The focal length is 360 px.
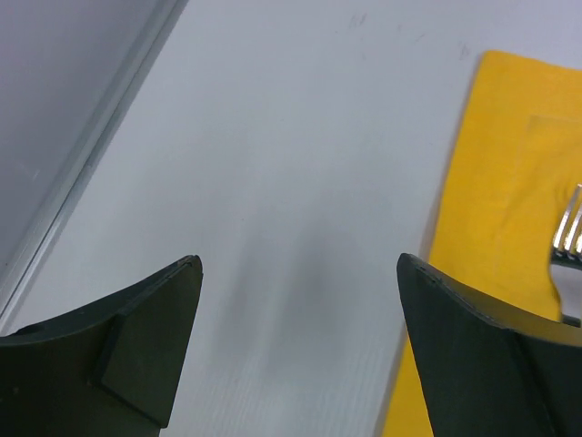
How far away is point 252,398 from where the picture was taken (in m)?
0.221

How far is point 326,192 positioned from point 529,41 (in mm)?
205

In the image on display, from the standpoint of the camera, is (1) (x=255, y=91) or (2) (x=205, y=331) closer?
(2) (x=205, y=331)

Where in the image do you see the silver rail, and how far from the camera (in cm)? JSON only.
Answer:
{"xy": [86, 173], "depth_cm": 29.7}

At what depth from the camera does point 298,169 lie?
268 millimetres

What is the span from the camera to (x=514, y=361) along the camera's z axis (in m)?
0.068

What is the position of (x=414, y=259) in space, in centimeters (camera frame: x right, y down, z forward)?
(4.5, 1.6, 13.5)

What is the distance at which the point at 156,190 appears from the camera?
278 mm

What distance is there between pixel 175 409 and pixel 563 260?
0.264m

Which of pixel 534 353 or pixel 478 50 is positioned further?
pixel 478 50

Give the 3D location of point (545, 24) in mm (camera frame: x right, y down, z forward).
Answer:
(200, -156, 282)

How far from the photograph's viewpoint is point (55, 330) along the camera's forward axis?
0.074 m

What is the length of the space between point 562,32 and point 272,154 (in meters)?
0.248

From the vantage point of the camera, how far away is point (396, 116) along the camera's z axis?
272 millimetres

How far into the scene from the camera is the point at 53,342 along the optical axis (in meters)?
0.063

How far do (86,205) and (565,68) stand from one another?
386 mm

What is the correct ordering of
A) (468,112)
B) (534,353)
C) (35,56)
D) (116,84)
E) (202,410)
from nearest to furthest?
1. (534,353)
2. (202,410)
3. (468,112)
4. (35,56)
5. (116,84)

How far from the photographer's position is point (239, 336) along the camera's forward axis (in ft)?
0.769
